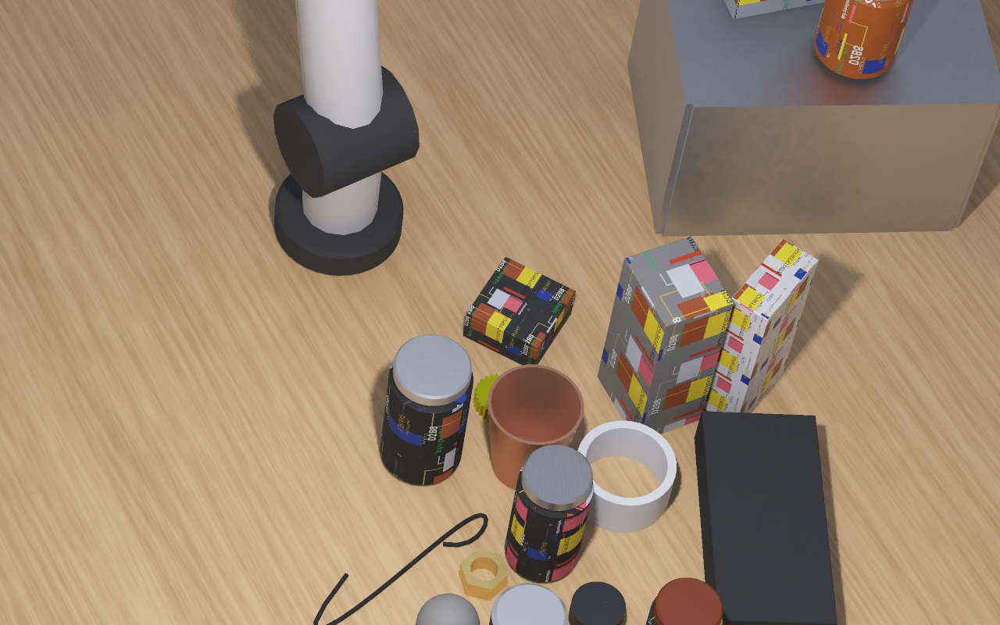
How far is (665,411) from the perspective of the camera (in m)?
2.63

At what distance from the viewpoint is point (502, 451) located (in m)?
2.56

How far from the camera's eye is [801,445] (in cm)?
261.2

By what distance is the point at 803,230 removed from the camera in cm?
281.5

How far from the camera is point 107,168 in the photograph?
2.78 m

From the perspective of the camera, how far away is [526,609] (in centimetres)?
239.3

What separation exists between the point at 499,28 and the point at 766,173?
1.209 ft

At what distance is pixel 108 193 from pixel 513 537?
0.56 meters

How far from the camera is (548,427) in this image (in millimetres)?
2620

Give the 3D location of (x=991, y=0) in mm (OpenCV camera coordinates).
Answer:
(530, -336, 3035)

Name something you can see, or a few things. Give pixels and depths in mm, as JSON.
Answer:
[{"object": "nut", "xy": [487, 563], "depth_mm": 2547}]

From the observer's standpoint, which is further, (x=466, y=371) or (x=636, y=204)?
(x=636, y=204)

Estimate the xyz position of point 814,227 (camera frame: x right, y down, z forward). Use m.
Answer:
(0.314, -0.085, 2.814)

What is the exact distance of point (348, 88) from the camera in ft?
8.42

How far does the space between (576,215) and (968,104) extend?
0.40 meters

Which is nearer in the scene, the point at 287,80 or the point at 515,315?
the point at 515,315

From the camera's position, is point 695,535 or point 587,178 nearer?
point 695,535

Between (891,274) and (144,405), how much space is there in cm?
75.3
